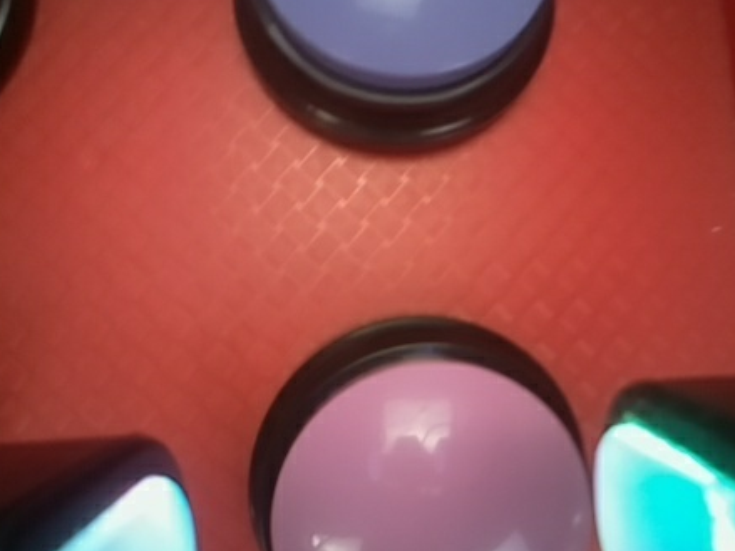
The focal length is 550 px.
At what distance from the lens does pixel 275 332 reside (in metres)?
0.144

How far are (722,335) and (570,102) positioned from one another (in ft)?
0.258

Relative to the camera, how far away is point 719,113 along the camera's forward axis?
0.151 meters

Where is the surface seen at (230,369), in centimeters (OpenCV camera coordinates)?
(-3.5, 2.4, 14.3)

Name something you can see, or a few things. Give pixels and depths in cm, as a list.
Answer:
- pink button (427, 516): 11.2 cm

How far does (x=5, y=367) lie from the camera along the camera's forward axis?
0.465 ft

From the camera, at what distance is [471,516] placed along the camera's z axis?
4.40 inches

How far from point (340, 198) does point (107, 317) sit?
0.220 ft

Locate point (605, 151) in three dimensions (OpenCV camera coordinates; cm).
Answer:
(6.6, -3.5, 14.9)

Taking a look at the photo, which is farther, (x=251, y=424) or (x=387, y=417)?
(x=251, y=424)

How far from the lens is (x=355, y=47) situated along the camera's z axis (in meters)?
0.120

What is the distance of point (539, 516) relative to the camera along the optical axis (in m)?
0.113

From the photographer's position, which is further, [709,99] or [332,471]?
[709,99]

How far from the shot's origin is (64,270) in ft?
0.472

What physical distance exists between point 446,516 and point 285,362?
0.056 metres

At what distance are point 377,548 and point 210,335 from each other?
0.219 ft

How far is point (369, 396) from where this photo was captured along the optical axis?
11.4cm
